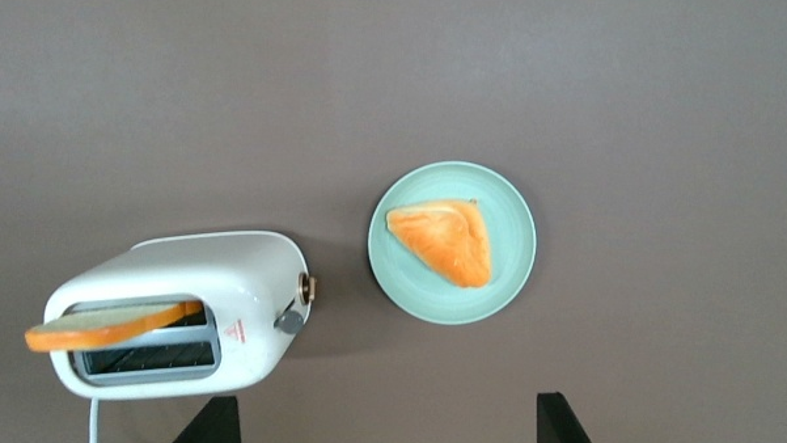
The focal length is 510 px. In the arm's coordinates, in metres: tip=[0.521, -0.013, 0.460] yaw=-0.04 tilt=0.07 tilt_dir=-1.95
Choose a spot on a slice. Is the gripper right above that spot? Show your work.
Slice: pixel (113, 325)
Spot straight below the gripper: (427, 187)
Error right in the picture: about -0.258 m
Error up in the picture: about -0.081 m
Picture right, in the arm's axes = (cos(yaw), sin(yaw)) = (cos(-0.04), sin(-0.04)) = (0.999, -0.040)
Picture up, in the arm's axes = (-sin(yaw), cos(yaw)) = (0.040, 0.999)
Move = error right * picture right + error up * picture up = -0.258 * (0.999, -0.040) + (-0.081) * (0.040, 0.999) = (-0.261, -0.071) m
Target = tip + move = (0.521, -0.013) + (-0.261, -0.071) = (0.260, -0.084) m
Length of the move = sqrt((-0.261)^2 + (-0.071)^2) = 0.270 m
Lined up (within 0.02 m)? 0.270 >= 0.02, so no
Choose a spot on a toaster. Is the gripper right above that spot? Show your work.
Toaster: pixel (195, 275)
Spot straight below the gripper: (427, 187)
Error right in the picture: about -0.216 m
Error up in the picture: about -0.060 m
Picture right, in the arm's axes = (cos(yaw), sin(yaw)) = (cos(-0.04), sin(-0.04)) = (0.999, -0.040)
Picture up, in the arm's axes = (-sin(yaw), cos(yaw)) = (0.040, 0.999)
Move = error right * picture right + error up * picture up = -0.216 * (0.999, -0.040) + (-0.060) * (0.040, 0.999) = (-0.218, -0.051) m
Target = tip + move = (0.521, -0.013) + (-0.218, -0.051) = (0.303, -0.064) m
Length of the move = sqrt((-0.218)^2 + (-0.051)^2) = 0.224 m
Lined up (within 0.02 m)? 0.224 >= 0.02, so no
